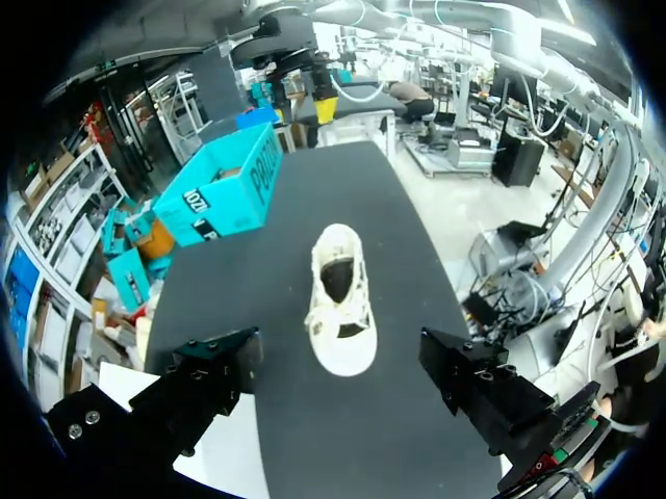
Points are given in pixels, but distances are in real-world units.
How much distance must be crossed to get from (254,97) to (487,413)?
220.5 centimetres

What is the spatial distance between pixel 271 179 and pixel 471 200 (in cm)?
165.6

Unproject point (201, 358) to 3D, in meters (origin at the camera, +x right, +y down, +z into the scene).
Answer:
(-0.055, 0.039, 0.066)

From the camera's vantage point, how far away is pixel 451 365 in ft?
0.244

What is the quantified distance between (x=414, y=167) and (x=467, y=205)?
26.18 inches

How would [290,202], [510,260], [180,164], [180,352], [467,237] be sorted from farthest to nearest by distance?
[180,164]
[467,237]
[510,260]
[290,202]
[180,352]

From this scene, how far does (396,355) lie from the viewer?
307 mm

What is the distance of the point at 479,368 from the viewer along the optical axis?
0.062 metres

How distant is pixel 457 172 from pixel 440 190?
1.160 ft

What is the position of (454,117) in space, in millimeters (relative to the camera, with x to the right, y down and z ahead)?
(1224, -1543, 1828)

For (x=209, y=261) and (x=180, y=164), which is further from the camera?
(x=180, y=164)

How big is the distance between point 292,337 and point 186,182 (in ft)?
1.959

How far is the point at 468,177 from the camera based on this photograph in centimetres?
180.1

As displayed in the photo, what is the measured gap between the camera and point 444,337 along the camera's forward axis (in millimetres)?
90

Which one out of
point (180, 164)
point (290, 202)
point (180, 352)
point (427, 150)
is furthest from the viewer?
point (180, 164)

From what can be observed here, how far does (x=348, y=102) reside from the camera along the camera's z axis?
1275 mm

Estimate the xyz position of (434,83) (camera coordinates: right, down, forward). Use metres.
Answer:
(1.605, -3.062, 2.692)

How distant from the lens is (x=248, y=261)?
458 mm

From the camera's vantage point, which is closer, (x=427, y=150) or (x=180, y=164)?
(x=427, y=150)

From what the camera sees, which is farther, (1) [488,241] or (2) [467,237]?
(2) [467,237]

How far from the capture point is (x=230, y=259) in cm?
46.9

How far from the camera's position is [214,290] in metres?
0.420

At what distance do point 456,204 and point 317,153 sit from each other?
1299 millimetres
